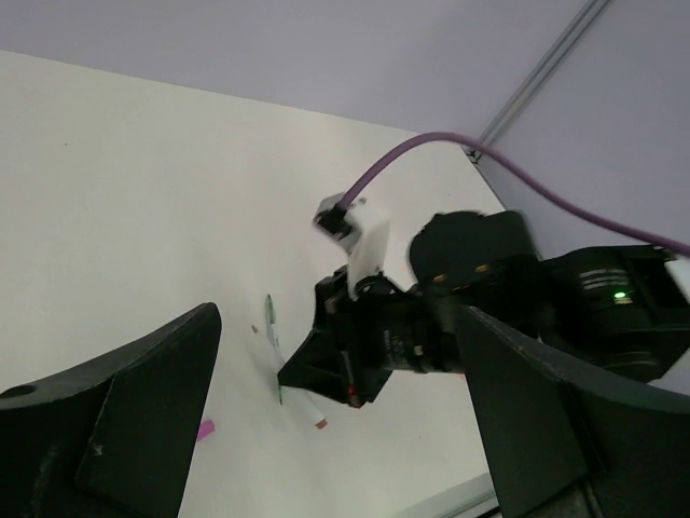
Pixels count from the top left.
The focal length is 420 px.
(1) What's the distance from my viewpoint to the point at (169, 195)?
(a) 0.35 metres
(b) 0.84 metres
(c) 0.54 metres
Solution: (c) 0.54 metres
(2) What is the depth value of the point at (170, 139)?
(a) 0.61 metres
(b) 6.47 metres
(c) 1.34 metres
(d) 2.94 metres
Solution: (a) 0.61 metres
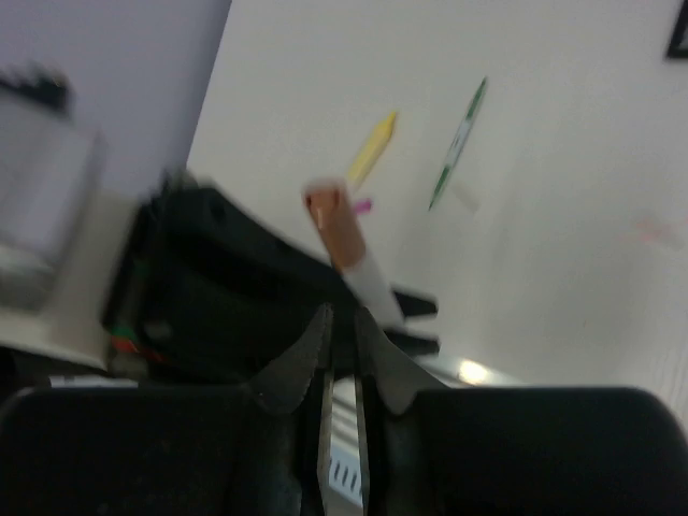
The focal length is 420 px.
(3) What's the distance from my viewpoint to the point at (650, 274)?
(a) 0.15 metres
(b) 0.31 metres
Solution: (b) 0.31 metres
(4) What is the depth value of the point at (196, 295)?
(a) 0.13 metres
(b) 0.24 metres
Solution: (a) 0.13 metres
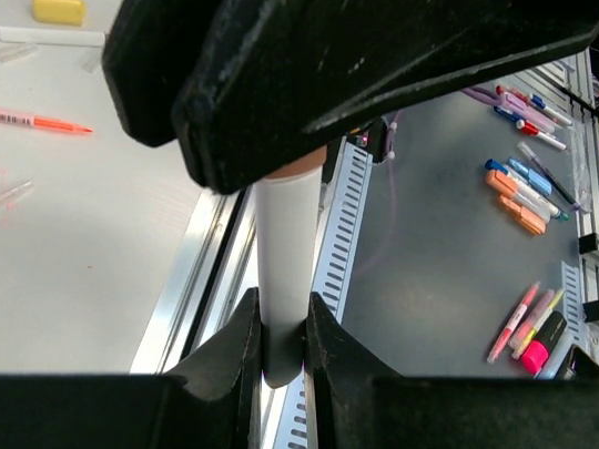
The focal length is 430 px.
(5) What's the distance from my viewpoint to the point at (230, 276)?
(a) 0.19 metres
(b) 0.40 metres
Solution: (b) 0.40 metres
(6) What is the depth value of the point at (559, 140)?
(a) 0.74 metres
(b) 1.43 metres
(c) 2.78 metres
Solution: (a) 0.74 metres
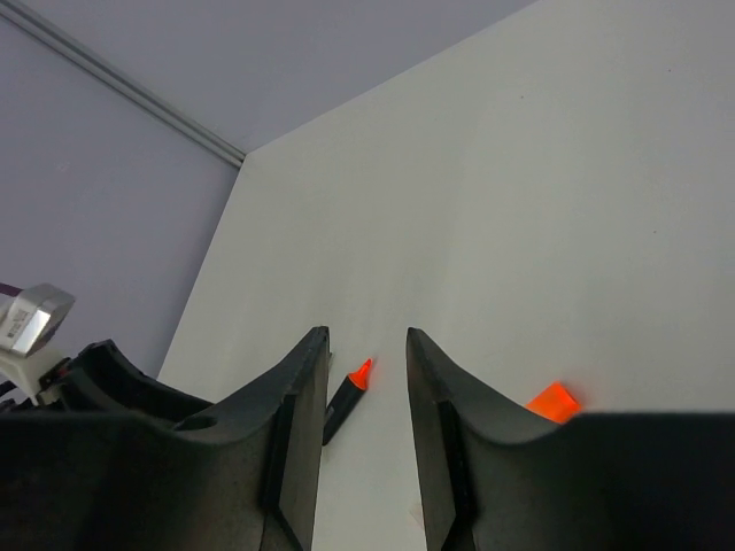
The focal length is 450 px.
(7) What's the distance from my viewpoint to the point at (571, 268)?
(a) 0.72 metres
(b) 0.35 metres
(c) 0.17 metres
(d) 1.48 metres
Solution: (b) 0.35 metres
(8) What is the depth value of the point at (497, 222)?
(a) 0.22 metres
(b) 0.42 metres
Solution: (b) 0.42 metres
